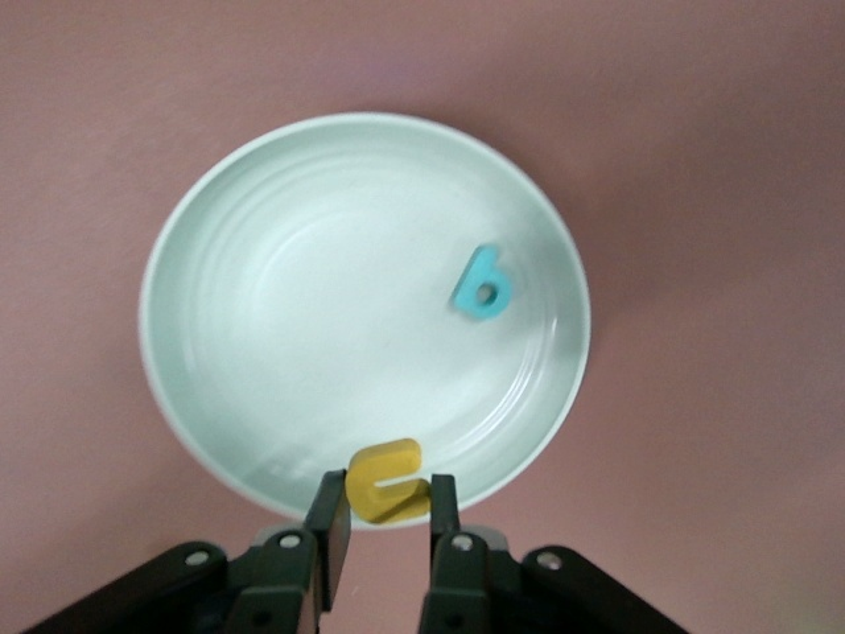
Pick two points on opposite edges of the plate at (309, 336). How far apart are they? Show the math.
Real size ≈ 19.4 cm
Edges: (140, 325), (587, 300)
Size in pixels = √((587 − 140)² + (325 − 300)²) = 448 px
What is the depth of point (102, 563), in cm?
29.7
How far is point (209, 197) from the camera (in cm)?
20.7
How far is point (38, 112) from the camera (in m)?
0.21
